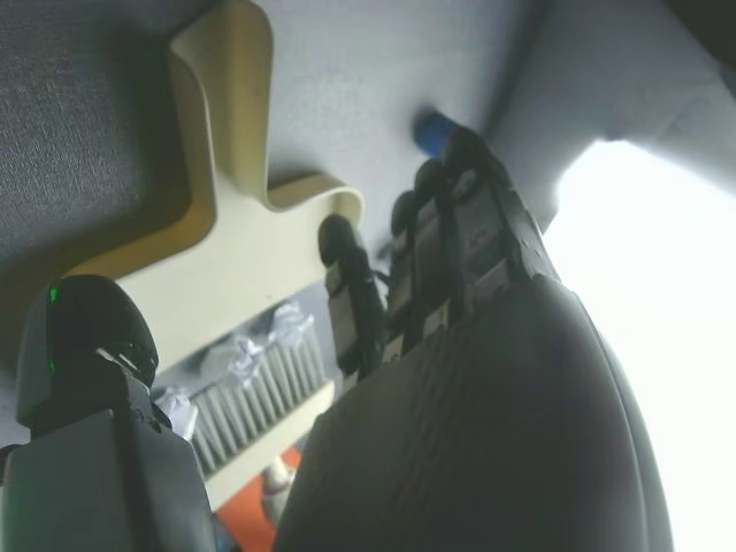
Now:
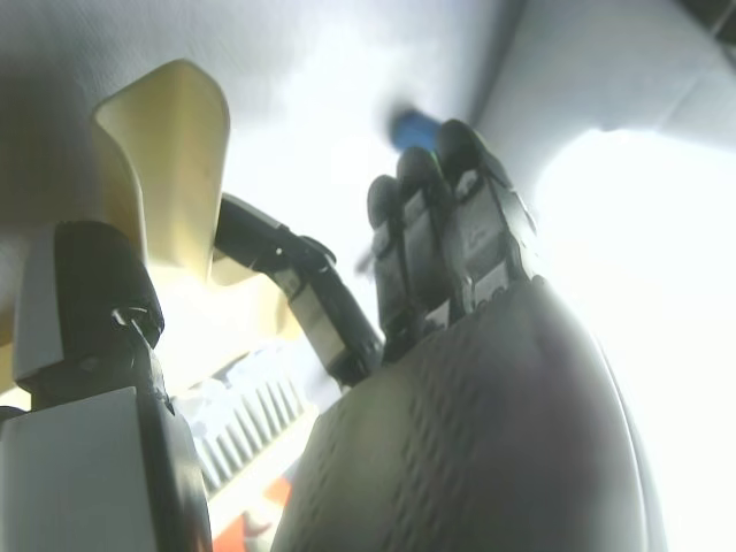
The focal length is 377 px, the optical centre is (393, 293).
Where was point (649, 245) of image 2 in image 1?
[648, 247]
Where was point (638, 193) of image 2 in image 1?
[640, 198]
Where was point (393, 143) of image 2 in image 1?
[417, 143]
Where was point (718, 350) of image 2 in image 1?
[711, 350]
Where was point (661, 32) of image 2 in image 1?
[664, 52]
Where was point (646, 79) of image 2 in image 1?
[649, 94]
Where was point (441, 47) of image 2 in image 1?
[463, 59]
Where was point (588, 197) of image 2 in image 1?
[593, 199]
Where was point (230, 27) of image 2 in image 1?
[293, 44]
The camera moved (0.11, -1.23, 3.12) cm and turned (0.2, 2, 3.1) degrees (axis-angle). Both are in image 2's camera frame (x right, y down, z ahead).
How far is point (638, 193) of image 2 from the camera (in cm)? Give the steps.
In image 1: (640, 198)
Lens distortion: small
With the camera's turn undone = (640, 198) rotated by (-0.2, -2, -3.1) degrees = (616, 189)
Disparity in x = 616 − 638 = -22 px
Pixels from centre = 616 − 393 = 223 px
Depth = (focal length × move right − pixels from centre × move ahead) ÷ disparity = (377 × 0.11 − 223 × 3.12) ÷ (-22) = (41.47 − 695.76) ÷ (-22) = -654.29 ÷ (-22) = 29.7 cm
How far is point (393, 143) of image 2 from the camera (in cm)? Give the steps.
In image 1: (417, 143)
Lens distortion: small
With the camera's turn undone = (417, 143) rotated by (-0.2, -2, -3.1) degrees = (396, 144)
Disparity in x = 396 − 393 = 3 px, too small to triangulate
Depth by eye ≈ 25.0 cm
